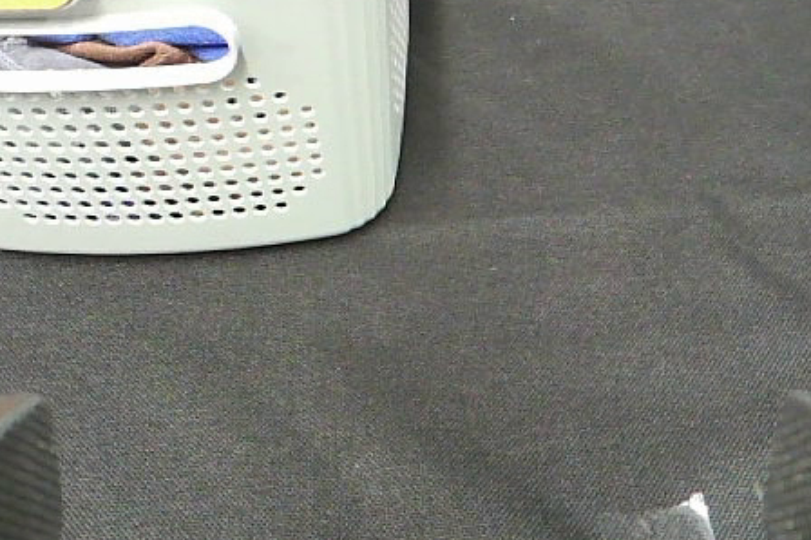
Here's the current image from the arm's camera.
**In order to align with the basket @ (x=165, y=135), should the arm translate left or right?**
left

**How far in the gripper's pointing direction does the basket @ (x=165, y=135) lie beyond the fingertips? (Unit: centimeters)**
28.3 cm

